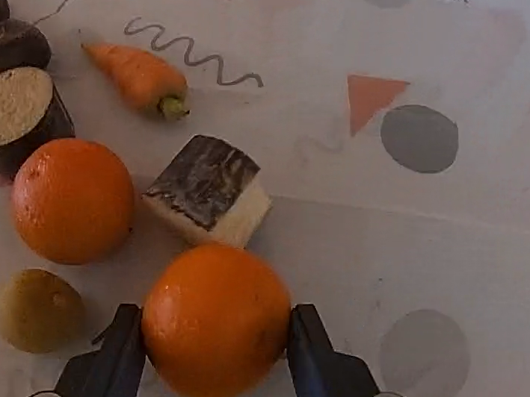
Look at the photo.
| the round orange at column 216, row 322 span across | 1.4 in |
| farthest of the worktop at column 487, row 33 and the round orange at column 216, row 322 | The worktop |
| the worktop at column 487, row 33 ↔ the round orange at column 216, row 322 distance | 6.9 in |
